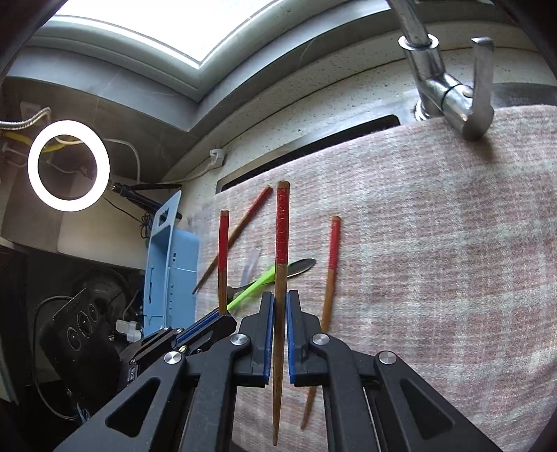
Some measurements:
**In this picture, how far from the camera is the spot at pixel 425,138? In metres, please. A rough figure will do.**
The spot at pixel 425,138 sits about 0.14 m away.

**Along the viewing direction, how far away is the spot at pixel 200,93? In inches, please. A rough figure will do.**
16 in.

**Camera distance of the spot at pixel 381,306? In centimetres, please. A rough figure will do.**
About 15 cm.

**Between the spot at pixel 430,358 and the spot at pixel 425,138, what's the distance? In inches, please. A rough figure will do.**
Best guess: 7 in.

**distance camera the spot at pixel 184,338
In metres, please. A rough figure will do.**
0.15 m from the camera.

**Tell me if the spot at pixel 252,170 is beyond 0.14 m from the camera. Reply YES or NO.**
YES

